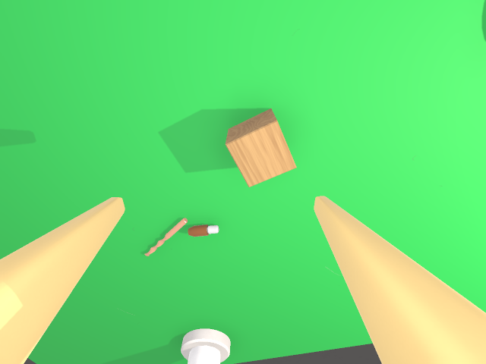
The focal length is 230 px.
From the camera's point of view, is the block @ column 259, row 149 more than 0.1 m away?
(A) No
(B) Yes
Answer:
B
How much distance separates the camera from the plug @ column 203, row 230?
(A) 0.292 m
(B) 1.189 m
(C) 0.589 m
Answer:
A
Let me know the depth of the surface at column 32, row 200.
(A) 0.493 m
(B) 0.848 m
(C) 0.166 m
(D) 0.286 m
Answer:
D
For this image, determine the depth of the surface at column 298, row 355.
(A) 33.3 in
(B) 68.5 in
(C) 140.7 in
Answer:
B
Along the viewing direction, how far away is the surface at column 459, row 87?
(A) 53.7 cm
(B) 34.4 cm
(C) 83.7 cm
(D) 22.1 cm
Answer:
D
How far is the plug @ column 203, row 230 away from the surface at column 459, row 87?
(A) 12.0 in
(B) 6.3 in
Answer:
A
